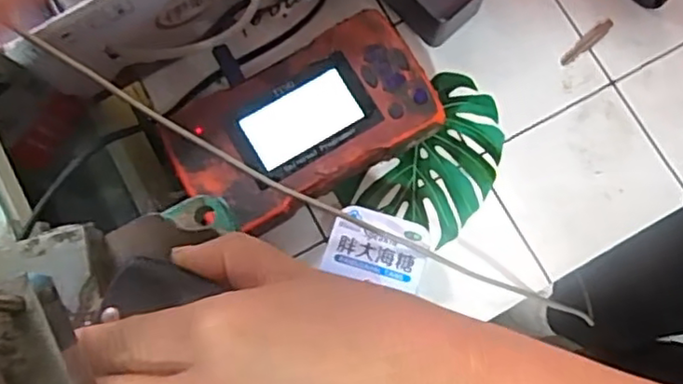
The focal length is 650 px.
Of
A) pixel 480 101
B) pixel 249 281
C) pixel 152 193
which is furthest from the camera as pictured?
pixel 152 193

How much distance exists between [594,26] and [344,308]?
1.191 feet

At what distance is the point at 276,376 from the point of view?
183mm

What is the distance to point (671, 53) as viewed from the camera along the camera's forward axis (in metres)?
0.46

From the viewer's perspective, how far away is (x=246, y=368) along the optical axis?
182mm

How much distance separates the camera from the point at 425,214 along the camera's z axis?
445 mm

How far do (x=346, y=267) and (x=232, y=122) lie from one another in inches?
4.75

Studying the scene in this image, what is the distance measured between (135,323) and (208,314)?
0.04m

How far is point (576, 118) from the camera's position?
45.4 centimetres

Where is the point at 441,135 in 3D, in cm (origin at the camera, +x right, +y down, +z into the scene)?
(7.2, -4.0, 45.8)

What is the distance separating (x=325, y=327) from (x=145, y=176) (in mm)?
429

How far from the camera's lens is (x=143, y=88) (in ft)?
1.55

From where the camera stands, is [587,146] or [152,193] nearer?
[587,146]

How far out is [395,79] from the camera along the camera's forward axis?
0.43m

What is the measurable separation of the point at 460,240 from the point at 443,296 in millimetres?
41

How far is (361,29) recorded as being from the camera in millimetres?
442

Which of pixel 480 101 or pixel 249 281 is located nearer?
pixel 249 281

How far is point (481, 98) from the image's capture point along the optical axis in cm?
46.2

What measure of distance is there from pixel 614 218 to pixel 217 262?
31.0 cm

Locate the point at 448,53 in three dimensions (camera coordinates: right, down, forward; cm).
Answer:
(7.9, -10.2, 47.0)

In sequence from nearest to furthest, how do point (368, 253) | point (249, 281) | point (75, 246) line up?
point (249, 281)
point (75, 246)
point (368, 253)

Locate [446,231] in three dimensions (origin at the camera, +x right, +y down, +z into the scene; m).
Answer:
(0.073, 0.027, 0.442)
